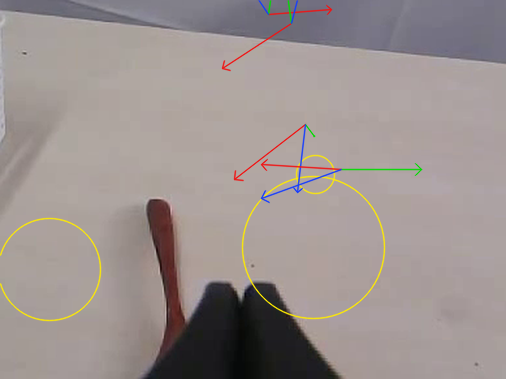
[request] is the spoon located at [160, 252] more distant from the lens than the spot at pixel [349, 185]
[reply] no
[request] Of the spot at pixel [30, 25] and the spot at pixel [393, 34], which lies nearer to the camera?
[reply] the spot at pixel [30, 25]
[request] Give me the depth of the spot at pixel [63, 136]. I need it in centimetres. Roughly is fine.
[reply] 49cm
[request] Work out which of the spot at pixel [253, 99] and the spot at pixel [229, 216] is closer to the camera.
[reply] the spot at pixel [229, 216]
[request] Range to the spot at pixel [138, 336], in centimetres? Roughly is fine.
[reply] 34cm
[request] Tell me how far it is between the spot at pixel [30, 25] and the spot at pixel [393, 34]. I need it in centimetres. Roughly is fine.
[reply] 54cm
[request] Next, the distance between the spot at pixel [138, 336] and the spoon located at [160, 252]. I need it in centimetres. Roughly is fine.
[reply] 6cm
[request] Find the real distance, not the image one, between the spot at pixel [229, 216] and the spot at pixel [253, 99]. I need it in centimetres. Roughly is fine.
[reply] 17cm
